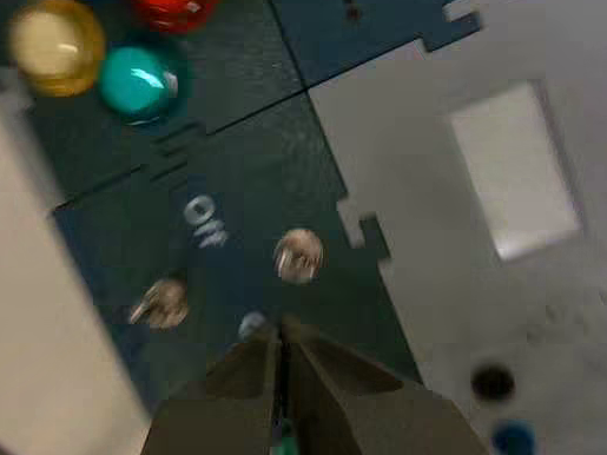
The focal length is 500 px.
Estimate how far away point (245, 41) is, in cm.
16.0
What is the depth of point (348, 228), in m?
0.168
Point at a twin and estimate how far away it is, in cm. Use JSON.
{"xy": [159, 303], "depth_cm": 18.8}
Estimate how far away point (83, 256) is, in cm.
19.2
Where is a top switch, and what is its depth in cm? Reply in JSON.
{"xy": [297, 255], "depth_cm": 17.4}
